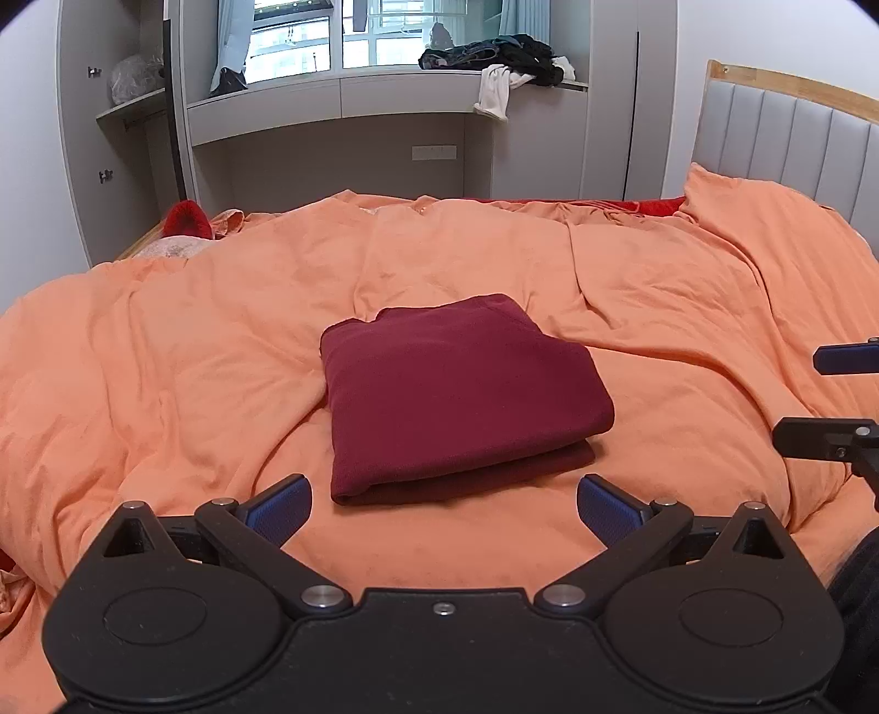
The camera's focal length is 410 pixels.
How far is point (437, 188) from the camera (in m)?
2.237
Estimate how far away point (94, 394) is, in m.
0.334
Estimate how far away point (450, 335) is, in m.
0.385
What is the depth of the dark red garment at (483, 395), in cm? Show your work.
Real size ~ 20.4 cm
Edge pixels: (331, 416), (601, 380)
Size in pixels = sqrt((601 - 331)**2 + (416 - 380)**2) = 272 px
Depth = focal length * real size / size in pixels = 410 * 20.4 / 272 = 30.8 cm
